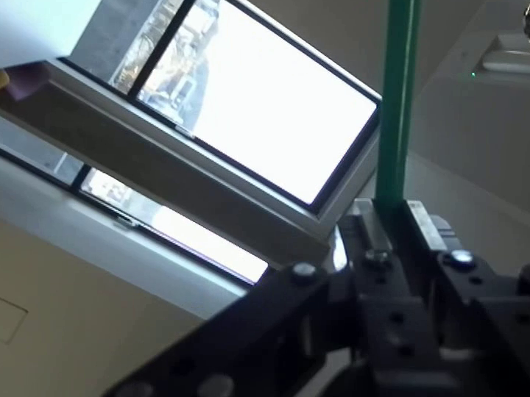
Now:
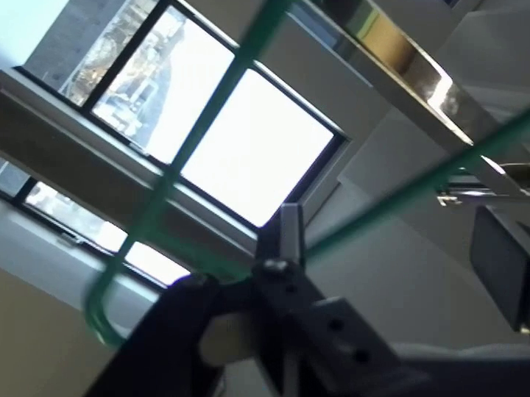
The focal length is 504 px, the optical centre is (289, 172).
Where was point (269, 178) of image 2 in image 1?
[314, 153]
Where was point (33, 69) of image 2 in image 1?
[78, 62]
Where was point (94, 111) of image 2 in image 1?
[139, 97]
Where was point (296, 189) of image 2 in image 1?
[342, 162]
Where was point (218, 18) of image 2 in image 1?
out of view
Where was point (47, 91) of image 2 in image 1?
[93, 81]
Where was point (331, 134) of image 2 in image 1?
[374, 105]
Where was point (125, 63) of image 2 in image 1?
[163, 53]
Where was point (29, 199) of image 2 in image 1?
[85, 187]
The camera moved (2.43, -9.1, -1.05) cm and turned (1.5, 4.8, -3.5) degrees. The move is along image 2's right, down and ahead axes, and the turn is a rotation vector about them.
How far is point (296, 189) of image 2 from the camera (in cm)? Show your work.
Match in image 1: (342, 162)
Lens distortion: small
Corrected for the turn = (342, 162) rotated by (-1.5, -4.8, 3.5) degrees = (300, 177)
Parallax in y = 177 - 189 = -12 px
Pixels from centre = 177 - 172 = 5 px
Depth = (focal length · move down - pixels from centre · move ahead) / parallax = (504 · (-9.1) - 5 · (-1.05)) / (-12) = (-4586.4 - (-5.25)) / (-12) = -4581.15 / (-12) = 381.8 cm
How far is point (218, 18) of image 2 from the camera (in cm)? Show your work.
Match in image 1: out of view, so can't triangulate
Depth ≈ 327.3 cm
